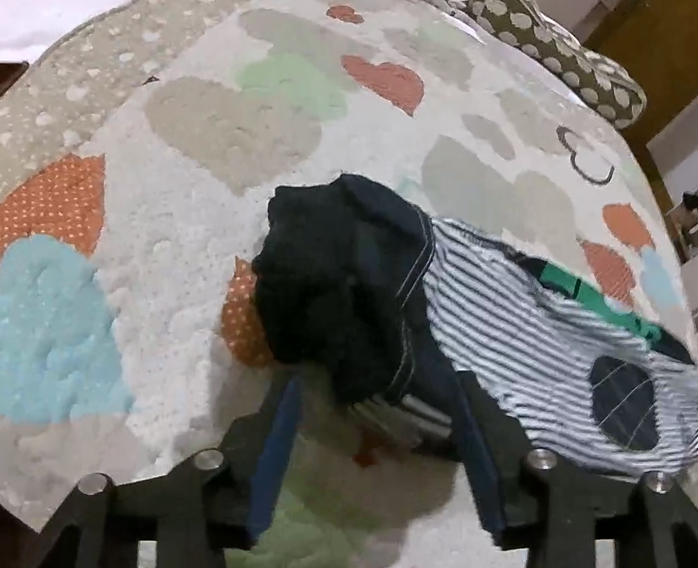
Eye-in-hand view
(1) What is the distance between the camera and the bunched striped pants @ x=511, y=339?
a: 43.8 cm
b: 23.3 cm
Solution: b
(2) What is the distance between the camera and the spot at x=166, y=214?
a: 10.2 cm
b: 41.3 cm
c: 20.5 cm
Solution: c
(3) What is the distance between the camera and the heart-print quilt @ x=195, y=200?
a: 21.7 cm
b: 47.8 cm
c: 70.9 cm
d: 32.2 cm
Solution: a
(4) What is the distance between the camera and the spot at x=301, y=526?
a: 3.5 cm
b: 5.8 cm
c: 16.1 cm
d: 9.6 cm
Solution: c
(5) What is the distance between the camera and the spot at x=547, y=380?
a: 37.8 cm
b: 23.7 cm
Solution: b
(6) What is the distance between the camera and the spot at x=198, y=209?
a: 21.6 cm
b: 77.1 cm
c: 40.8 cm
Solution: a
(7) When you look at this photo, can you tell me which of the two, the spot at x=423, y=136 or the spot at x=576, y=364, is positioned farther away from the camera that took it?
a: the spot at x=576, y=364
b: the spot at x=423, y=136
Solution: b
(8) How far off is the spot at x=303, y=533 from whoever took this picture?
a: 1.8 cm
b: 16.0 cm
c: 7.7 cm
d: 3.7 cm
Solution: b
